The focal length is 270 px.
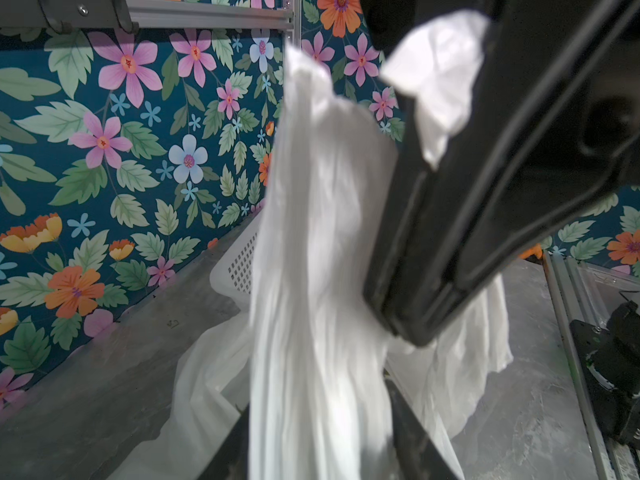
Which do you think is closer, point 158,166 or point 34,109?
point 34,109

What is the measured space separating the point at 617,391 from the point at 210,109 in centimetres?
81.8

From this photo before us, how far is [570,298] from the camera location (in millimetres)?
557

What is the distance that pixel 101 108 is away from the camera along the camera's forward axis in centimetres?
38.1

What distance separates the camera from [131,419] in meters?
0.364

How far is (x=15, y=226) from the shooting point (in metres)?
0.341

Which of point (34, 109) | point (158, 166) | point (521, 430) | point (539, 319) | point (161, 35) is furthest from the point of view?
point (539, 319)

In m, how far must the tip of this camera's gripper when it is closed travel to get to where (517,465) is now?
0.413

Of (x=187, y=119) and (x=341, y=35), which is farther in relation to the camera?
(x=341, y=35)

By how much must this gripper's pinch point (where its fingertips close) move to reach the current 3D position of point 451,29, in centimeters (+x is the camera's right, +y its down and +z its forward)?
(1.9, -8.6, -4.8)

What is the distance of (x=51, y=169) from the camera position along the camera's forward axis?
354 millimetres

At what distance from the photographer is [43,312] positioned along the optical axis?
1.281ft

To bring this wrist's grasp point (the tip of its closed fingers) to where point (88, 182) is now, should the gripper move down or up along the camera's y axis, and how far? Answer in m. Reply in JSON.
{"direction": "up", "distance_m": 0.127}

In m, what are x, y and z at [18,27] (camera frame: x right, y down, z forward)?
(-0.285, -0.190, 0.267)

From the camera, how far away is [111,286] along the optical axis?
0.465 m

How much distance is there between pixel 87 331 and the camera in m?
0.449

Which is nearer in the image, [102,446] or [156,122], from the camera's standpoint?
[102,446]

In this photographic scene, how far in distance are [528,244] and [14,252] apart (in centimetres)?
51.4

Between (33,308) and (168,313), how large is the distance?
168 millimetres

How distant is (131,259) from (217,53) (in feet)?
1.267

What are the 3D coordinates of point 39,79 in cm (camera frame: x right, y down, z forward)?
(-31.8, -17.2, 31.9)

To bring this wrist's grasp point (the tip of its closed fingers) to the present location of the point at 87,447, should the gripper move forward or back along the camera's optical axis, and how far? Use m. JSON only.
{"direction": "forward", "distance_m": 0.244}

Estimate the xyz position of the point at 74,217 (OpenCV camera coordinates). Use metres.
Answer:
(-0.343, -0.030, 0.391)

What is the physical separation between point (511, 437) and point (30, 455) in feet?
2.002

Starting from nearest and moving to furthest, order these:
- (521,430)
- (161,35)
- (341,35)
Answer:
(521,430)
(161,35)
(341,35)

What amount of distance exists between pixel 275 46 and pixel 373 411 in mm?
756

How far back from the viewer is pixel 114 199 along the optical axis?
0.431 meters
